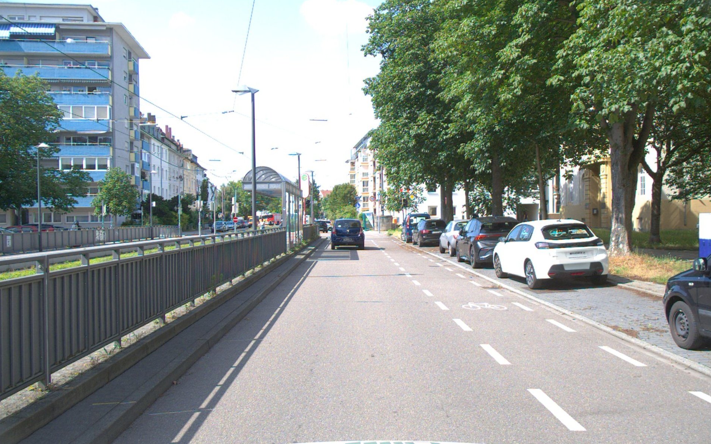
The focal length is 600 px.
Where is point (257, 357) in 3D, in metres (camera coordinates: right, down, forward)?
(-1.11, 1.47, 6.87)

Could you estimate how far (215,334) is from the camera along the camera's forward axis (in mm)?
7488

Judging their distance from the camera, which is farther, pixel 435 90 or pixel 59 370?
pixel 435 90

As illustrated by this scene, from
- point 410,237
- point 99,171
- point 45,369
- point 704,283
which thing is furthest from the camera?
point 99,171

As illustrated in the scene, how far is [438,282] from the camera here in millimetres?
15142

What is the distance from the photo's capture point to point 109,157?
221 ft

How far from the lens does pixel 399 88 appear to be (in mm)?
30567

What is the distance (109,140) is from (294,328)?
70.8 m

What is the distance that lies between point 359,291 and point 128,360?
7.77m

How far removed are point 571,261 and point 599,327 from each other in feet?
14.0

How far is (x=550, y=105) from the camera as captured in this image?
2105cm

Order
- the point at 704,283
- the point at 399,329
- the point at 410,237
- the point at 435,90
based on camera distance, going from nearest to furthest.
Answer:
the point at 704,283 → the point at 399,329 → the point at 435,90 → the point at 410,237

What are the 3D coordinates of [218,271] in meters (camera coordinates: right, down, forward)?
(-2.36, 0.82, 10.41)

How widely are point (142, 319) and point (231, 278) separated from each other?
4940 mm

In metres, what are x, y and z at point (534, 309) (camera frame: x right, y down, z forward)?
(3.15, 1.46, 10.56)

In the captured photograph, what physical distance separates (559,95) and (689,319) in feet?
44.8

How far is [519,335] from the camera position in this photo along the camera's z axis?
8.13 meters

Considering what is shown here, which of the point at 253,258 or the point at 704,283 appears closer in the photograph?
the point at 704,283

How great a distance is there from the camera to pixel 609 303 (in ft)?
35.2

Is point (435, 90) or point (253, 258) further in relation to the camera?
point (435, 90)

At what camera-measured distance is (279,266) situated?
1795 cm

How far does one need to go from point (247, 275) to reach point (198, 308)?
4.54 m

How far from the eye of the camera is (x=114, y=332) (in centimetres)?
572
